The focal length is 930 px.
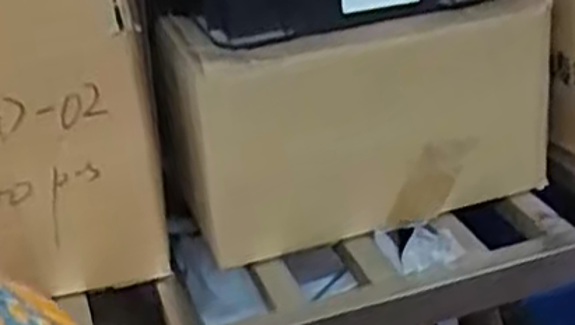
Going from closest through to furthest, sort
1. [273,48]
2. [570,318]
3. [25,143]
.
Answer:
[25,143], [273,48], [570,318]

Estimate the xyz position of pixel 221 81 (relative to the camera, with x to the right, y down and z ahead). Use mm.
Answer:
(-50, -61, 705)

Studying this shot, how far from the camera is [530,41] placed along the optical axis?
2.565 feet

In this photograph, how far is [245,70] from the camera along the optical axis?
71.5cm

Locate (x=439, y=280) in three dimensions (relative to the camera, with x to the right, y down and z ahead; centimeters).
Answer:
(12.5, 9.7, 75.2)

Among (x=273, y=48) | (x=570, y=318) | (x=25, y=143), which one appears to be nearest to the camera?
(x=25, y=143)

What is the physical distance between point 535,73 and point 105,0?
1.219 ft

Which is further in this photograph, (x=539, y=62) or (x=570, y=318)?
(x=570, y=318)

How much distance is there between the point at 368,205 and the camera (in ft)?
2.650

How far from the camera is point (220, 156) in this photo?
723 millimetres

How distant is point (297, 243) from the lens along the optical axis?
795mm

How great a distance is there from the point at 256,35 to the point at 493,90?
8.24 inches

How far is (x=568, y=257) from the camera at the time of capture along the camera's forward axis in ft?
2.609

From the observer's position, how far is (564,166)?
2.813 feet

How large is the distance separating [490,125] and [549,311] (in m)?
0.301

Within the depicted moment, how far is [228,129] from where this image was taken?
714mm

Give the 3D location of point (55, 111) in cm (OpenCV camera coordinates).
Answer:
(-17.0, -3.7, 69.0)

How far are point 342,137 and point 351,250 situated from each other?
0.387 feet

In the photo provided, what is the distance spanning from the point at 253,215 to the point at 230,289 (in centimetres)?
15.4

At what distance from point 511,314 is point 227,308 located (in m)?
0.303

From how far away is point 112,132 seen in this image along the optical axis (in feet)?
2.328

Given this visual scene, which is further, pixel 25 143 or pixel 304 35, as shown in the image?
pixel 304 35
